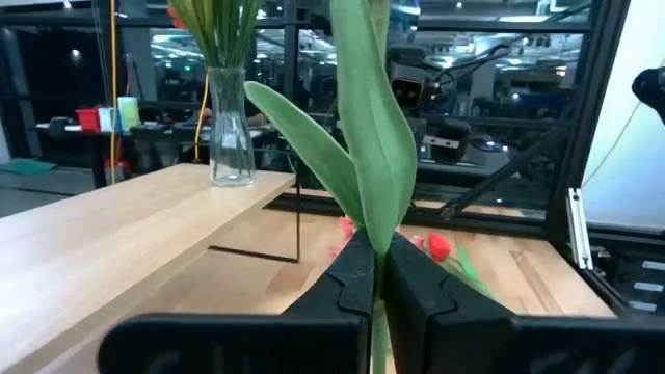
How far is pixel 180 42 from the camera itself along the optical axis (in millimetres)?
3104

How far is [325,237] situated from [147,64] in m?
3.336

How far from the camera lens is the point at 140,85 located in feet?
10.554

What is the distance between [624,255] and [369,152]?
2.535ft

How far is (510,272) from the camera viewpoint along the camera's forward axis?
0.544 meters

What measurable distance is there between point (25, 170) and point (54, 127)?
7.222ft

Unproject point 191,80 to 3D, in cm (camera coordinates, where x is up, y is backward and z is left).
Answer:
(104.6, -318.3, 136.7)

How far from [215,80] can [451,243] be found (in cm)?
49.1

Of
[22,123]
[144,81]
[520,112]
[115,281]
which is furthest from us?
[22,123]

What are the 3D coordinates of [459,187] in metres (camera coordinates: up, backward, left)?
(0.008, -0.963, -0.357)

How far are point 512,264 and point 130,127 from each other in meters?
2.390

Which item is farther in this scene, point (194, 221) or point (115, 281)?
point (194, 221)

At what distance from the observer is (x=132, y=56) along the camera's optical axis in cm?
315.9

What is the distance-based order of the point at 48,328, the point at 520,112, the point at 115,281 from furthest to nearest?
the point at 520,112
the point at 115,281
the point at 48,328

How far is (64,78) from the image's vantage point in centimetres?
349.6

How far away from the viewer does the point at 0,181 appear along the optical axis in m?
3.427

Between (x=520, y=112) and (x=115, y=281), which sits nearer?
(x=115, y=281)

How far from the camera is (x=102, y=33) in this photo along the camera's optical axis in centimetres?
325.7

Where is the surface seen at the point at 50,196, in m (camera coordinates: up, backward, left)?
(-0.060, -3.104, 2.660)

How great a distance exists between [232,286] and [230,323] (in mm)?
476

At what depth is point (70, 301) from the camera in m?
0.195

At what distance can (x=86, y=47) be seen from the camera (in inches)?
134.02

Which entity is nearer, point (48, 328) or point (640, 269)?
point (48, 328)
